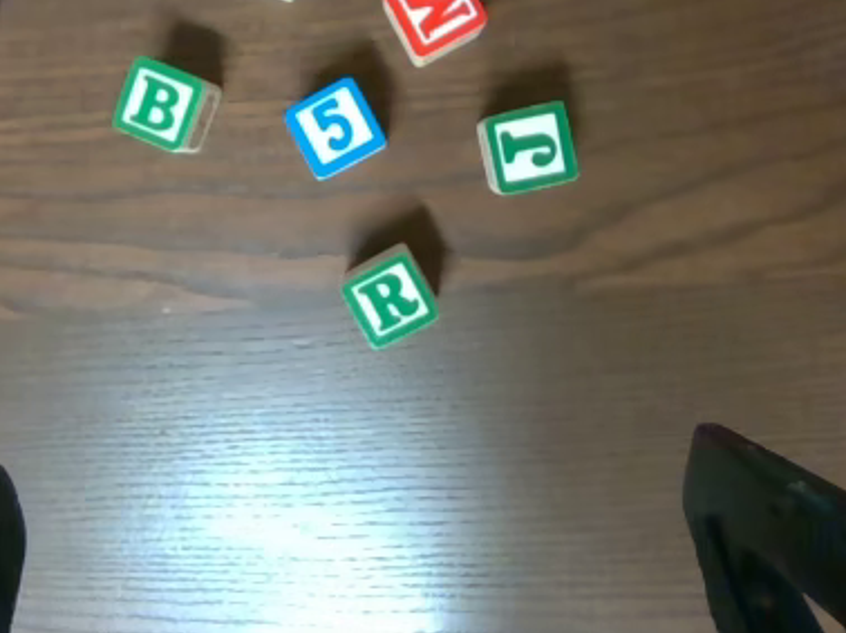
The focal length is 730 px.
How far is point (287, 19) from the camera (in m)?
0.31
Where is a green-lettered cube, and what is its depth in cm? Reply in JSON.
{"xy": [168, 101], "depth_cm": 28.3}
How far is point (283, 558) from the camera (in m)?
0.33
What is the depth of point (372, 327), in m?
0.29
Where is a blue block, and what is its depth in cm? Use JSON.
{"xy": [332, 124], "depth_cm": 27.8}
